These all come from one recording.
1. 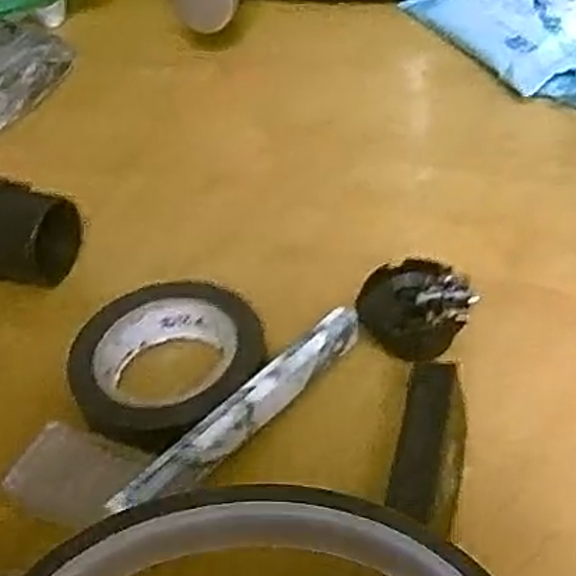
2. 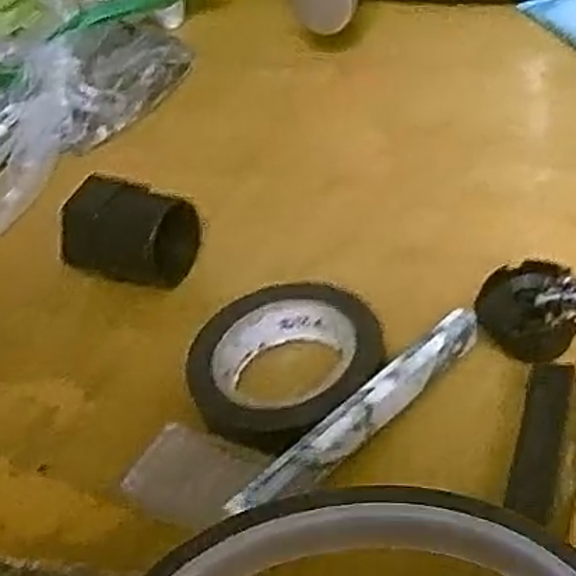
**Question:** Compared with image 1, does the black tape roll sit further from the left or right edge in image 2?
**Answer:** Left.

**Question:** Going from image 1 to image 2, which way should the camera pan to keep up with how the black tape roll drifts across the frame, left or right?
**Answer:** Right.

